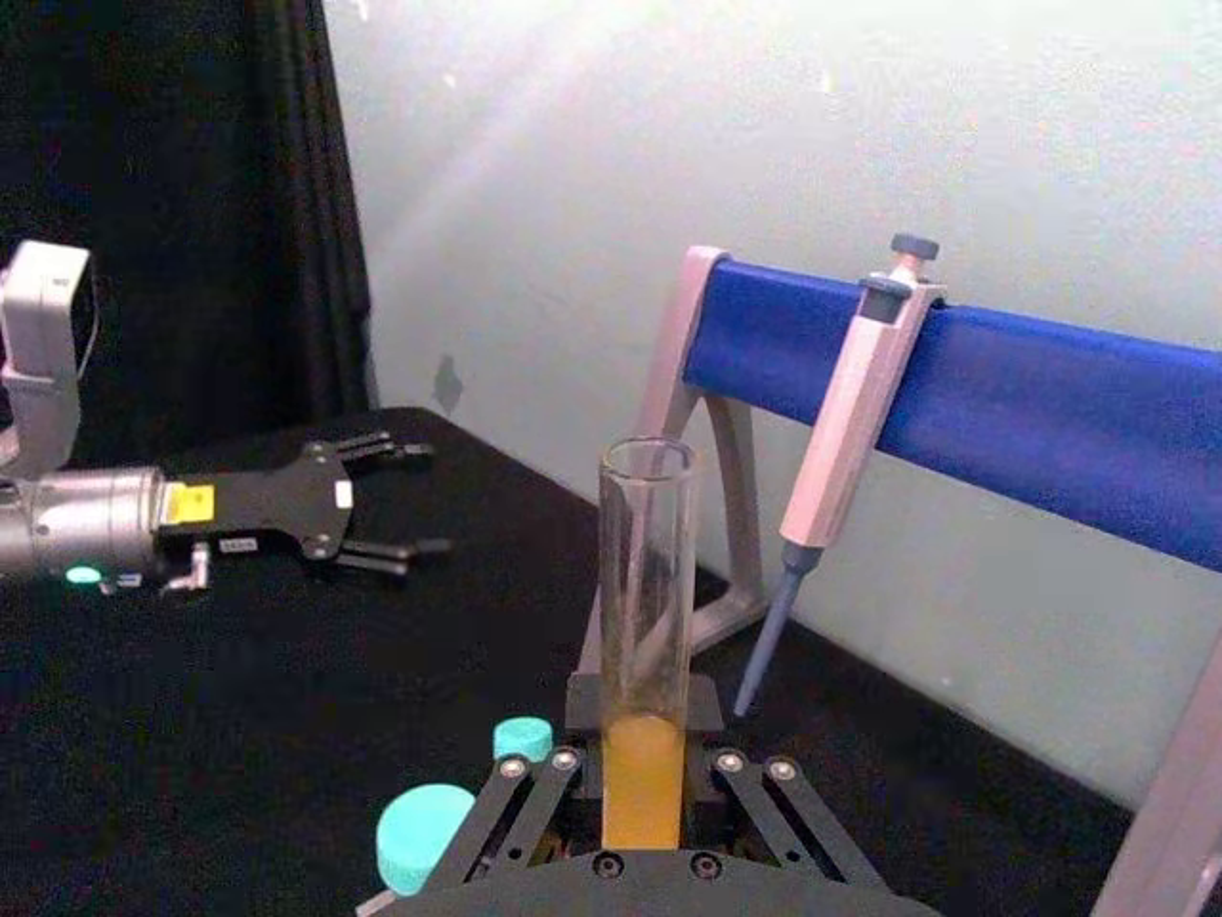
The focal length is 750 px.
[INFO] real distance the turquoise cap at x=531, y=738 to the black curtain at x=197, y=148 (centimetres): 87.2
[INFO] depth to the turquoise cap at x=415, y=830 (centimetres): 23.7
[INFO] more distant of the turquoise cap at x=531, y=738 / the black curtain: black curtain
